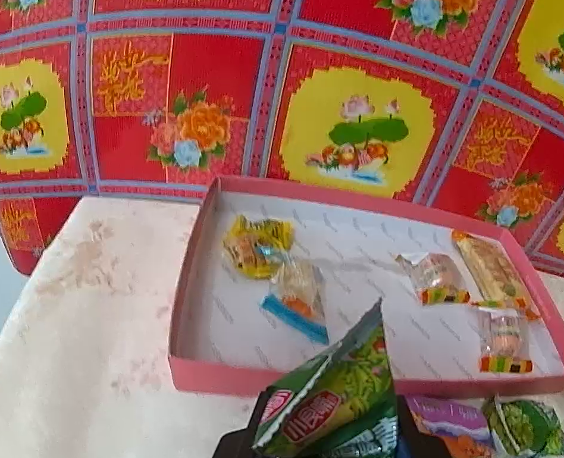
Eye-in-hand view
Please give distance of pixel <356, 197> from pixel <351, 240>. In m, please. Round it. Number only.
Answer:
0.04
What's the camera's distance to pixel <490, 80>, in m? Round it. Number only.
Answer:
0.23
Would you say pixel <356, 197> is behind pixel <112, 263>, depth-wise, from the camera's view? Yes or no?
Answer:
yes
